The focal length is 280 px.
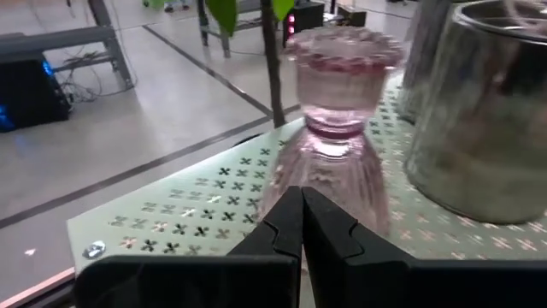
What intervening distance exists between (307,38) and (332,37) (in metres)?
0.011

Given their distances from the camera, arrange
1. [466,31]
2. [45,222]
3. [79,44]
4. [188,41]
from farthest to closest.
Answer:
[188,41] > [79,44] > [45,222] > [466,31]

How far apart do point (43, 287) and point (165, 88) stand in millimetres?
2482

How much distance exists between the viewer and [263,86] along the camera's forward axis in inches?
99.70

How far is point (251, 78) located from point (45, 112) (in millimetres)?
1662

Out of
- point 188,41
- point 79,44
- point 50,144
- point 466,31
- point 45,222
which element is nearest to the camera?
point 466,31

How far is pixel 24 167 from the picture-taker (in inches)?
66.61

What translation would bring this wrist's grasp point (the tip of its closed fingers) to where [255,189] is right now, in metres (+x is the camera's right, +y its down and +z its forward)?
(-0.022, 0.000, 0.056)

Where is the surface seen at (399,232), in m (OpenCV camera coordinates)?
(0.064, 0.039, 0.141)

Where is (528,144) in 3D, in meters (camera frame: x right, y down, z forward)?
(0.106, -0.005, 0.115)

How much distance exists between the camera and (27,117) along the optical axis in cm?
200.4

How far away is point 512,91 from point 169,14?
5.204 meters

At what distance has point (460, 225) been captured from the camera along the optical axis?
144mm

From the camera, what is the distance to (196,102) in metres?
2.293

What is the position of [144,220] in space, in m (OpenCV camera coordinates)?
(-0.070, 0.034, 0.147)

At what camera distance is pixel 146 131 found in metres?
1.969

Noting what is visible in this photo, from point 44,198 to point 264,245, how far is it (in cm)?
191.4

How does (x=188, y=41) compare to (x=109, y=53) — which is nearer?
(x=109, y=53)

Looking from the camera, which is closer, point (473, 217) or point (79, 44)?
point (473, 217)

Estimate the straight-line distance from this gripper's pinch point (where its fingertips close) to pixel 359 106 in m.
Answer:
0.047

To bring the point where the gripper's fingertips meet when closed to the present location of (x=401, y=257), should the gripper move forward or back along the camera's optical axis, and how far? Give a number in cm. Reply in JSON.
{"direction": "back", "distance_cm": 5.1}

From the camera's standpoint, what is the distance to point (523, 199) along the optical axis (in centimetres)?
13.2

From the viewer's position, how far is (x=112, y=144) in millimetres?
1856

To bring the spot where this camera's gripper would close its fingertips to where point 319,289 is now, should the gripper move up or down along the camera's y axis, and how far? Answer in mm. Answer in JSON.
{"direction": "down", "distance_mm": 18}

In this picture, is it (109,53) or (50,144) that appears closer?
(50,144)

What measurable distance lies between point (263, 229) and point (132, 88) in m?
2.823

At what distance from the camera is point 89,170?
1.654 meters
